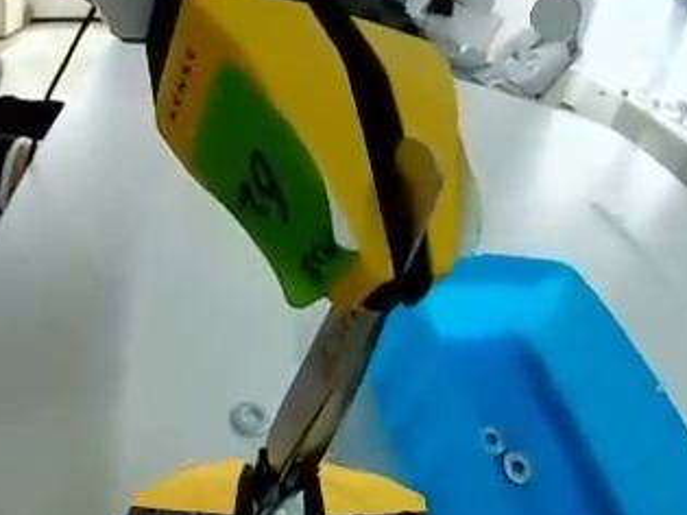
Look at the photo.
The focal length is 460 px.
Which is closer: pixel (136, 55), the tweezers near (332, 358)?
the tweezers near (332, 358)
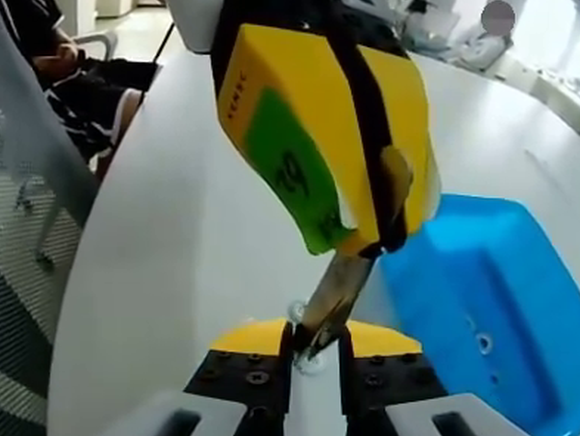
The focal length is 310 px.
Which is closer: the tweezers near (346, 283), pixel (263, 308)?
the tweezers near (346, 283)
